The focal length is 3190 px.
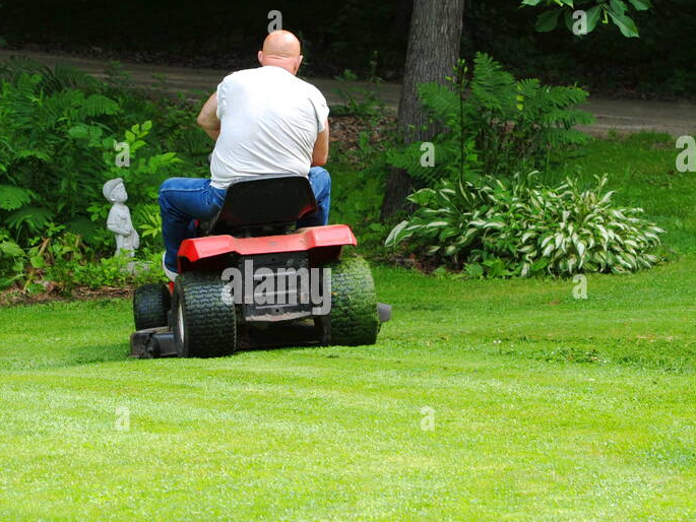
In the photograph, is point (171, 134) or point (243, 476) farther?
point (171, 134)

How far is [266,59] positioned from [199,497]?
7336mm

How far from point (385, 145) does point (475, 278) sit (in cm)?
541

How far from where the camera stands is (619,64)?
51.0 m

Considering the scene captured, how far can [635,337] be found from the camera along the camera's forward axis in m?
19.1

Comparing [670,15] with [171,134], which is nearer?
[171,134]

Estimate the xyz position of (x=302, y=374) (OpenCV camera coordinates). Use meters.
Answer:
(-0.24, 0.59, 16.65)

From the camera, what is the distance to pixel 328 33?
53985 mm

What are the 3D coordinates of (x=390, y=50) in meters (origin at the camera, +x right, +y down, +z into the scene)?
(0.67, -3.33, 50.52)

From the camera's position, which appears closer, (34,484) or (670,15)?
(34,484)

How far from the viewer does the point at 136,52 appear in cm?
5500

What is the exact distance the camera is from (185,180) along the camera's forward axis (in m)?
18.7

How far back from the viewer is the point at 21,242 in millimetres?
28297

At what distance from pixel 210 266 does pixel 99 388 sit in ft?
7.79

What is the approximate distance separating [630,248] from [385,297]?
290 centimetres

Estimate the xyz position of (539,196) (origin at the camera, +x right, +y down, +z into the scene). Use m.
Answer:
(1.69, -0.57, 28.25)

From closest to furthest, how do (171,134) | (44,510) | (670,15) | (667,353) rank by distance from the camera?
1. (44,510)
2. (667,353)
3. (171,134)
4. (670,15)

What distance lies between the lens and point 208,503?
1133cm

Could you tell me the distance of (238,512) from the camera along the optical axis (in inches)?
437

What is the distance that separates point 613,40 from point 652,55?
1.28 m

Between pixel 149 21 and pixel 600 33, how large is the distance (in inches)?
400

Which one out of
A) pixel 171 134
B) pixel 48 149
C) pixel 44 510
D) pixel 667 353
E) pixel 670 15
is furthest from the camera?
pixel 670 15

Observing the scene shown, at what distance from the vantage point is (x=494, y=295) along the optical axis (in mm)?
25909
